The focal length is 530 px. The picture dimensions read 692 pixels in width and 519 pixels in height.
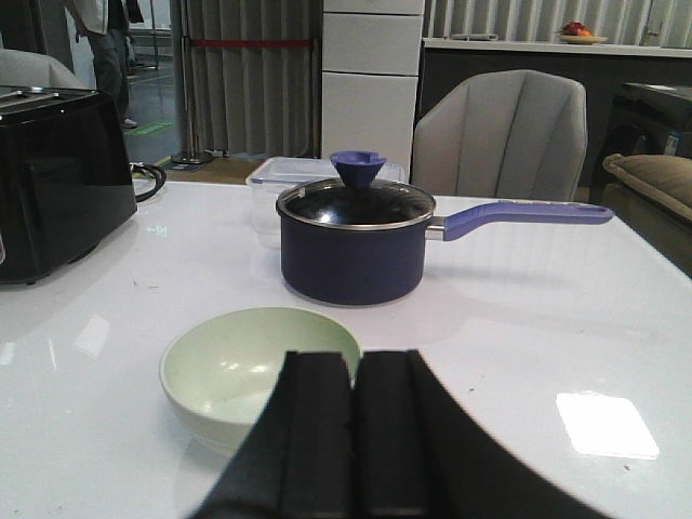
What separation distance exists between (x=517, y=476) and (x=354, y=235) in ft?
1.436

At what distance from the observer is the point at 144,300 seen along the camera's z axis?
547mm

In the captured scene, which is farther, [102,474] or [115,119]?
[115,119]

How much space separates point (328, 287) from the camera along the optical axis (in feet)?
1.774

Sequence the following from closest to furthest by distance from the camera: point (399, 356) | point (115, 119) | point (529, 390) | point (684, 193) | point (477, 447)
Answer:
point (477, 447), point (399, 356), point (529, 390), point (115, 119), point (684, 193)

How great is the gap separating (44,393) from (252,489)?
1.333 feet

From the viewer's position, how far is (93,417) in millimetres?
385

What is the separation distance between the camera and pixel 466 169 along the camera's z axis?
5.220ft

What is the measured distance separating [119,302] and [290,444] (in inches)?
20.02

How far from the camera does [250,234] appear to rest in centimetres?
72.5

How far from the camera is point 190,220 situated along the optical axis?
30.12 inches

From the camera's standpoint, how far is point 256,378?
438mm

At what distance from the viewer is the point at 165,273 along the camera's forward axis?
607 millimetres

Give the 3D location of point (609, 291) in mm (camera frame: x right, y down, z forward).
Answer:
(300, 50, 604)

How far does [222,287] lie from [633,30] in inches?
149.49

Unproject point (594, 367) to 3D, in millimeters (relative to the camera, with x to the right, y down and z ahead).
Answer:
(218, 104, 466)

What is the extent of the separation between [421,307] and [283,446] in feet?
1.574

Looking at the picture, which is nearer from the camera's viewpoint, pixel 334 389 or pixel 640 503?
pixel 334 389

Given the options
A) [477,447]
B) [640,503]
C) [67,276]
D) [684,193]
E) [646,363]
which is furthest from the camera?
[684,193]

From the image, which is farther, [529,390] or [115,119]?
[115,119]

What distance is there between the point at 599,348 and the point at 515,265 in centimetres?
18.3

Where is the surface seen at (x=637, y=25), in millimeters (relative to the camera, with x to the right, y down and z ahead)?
(1895, -1424, 3450)

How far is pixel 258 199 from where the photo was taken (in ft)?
2.308
